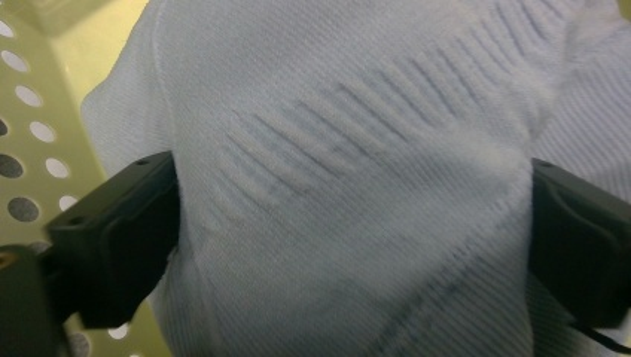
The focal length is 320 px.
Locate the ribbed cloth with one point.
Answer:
(357, 110)

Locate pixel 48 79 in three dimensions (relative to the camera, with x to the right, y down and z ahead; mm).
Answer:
(-114, -42, 136)

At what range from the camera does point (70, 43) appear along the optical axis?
14.7 centimetres

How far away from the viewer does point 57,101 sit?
0.441 feet

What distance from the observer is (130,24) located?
0.144 m

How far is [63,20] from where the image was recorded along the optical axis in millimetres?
148

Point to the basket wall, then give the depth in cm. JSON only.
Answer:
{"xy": [43, 89], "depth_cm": 13.2}

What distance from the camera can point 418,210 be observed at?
7.7cm

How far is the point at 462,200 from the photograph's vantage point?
0.077m

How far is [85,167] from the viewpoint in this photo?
124 mm

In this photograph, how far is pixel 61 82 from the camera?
0.463 feet
